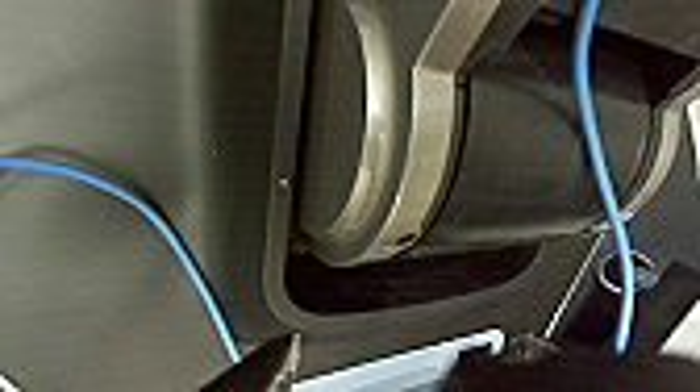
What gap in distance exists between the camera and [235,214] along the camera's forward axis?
0.577 ft

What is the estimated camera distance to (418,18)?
0.348 feet

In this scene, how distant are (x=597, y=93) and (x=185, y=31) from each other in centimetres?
17.3

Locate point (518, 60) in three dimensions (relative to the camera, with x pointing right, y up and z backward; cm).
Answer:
(6.1, 5.1, -13.0)

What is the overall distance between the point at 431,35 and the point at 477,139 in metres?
0.037

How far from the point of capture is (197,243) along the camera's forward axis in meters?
0.180

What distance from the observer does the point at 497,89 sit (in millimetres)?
123

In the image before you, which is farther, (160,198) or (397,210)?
(160,198)

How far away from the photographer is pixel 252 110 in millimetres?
160

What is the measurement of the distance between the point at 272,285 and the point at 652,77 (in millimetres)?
194

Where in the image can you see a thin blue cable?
[597, 156]

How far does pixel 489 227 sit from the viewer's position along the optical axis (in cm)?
15.1

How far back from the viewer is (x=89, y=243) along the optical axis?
16.0cm

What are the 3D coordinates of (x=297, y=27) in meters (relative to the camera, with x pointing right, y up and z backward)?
(-0.018, 0.068, -0.141)

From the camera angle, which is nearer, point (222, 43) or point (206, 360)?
point (222, 43)

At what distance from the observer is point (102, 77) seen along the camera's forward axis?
150 mm

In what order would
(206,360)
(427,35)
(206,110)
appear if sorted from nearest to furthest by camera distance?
(427,35)
(206,110)
(206,360)

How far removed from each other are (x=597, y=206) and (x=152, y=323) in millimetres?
219
